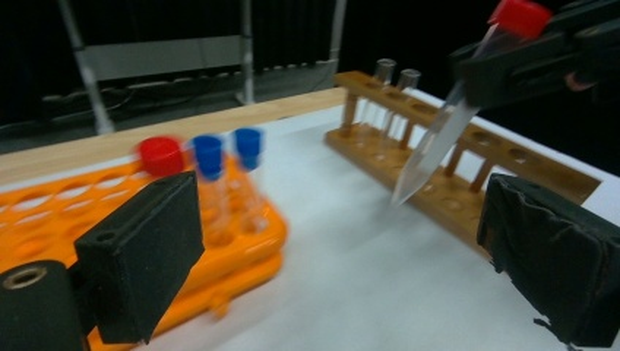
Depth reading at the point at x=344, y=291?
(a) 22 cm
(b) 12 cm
a
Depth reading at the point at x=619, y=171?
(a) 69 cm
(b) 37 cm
a
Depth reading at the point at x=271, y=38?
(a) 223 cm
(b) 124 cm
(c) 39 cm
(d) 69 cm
a
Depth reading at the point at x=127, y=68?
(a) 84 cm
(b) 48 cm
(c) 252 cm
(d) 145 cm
d
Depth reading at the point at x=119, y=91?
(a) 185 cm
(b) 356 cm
a
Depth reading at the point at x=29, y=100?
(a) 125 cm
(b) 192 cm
a
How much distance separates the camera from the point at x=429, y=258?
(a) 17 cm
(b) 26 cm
b
